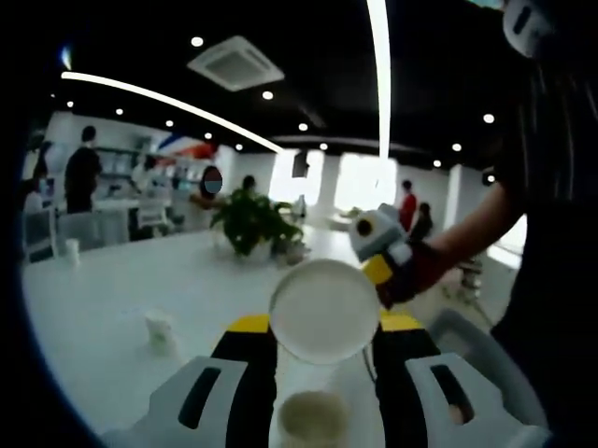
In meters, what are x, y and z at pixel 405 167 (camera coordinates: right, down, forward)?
(2.283, -1.676, 4.820)

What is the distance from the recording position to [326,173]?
5284 mm

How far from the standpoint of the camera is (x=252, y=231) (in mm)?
746

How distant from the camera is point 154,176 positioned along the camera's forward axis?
10.129ft

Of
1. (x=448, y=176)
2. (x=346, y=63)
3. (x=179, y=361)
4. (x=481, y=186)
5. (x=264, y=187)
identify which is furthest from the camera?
(x=264, y=187)

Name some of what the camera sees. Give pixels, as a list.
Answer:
- table (103, 327)
- cup (324, 310)

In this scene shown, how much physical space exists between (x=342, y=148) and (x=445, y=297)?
443.0 cm

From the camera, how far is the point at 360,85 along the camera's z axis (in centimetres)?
237.7

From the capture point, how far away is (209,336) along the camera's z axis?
33.4cm

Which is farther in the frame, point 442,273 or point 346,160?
point 346,160

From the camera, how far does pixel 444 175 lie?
455.4 cm

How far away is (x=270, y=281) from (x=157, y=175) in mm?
4464

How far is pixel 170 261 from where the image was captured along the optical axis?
24.82 inches

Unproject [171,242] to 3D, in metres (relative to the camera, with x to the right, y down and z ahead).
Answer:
(-0.795, 0.065, 0.847)

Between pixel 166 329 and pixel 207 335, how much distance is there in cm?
11.2

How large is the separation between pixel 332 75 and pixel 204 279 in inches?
115.12

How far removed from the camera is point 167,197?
88.43 inches

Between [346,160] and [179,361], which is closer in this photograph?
[179,361]
